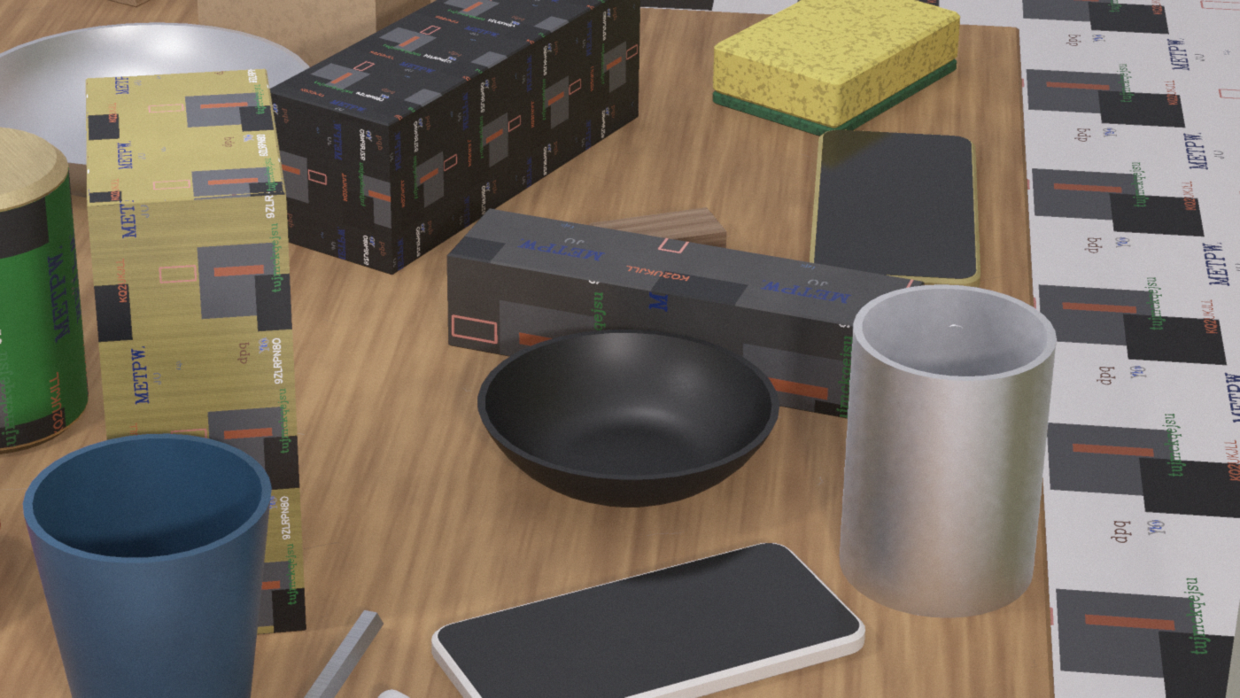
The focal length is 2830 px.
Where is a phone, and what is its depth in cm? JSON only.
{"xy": [656, 632], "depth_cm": 98.5}
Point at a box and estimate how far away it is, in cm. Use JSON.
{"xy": [662, 290], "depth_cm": 113.5}
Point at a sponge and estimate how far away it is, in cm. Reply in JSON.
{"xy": [834, 61], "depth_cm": 137.4}
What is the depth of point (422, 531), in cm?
105.6
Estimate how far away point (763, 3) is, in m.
3.234
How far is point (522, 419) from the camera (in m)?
1.103
